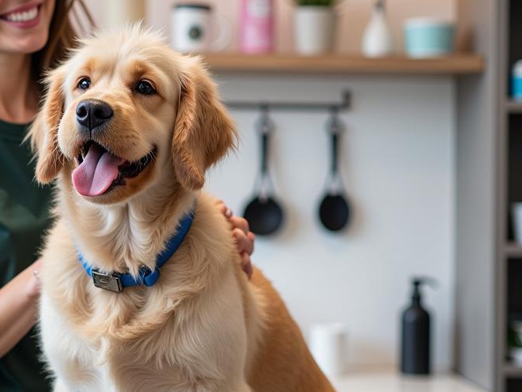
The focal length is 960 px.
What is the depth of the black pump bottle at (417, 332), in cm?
299.2
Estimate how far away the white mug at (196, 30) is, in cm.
295.7
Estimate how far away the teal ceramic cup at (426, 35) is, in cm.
295.3
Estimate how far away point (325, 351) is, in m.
2.94
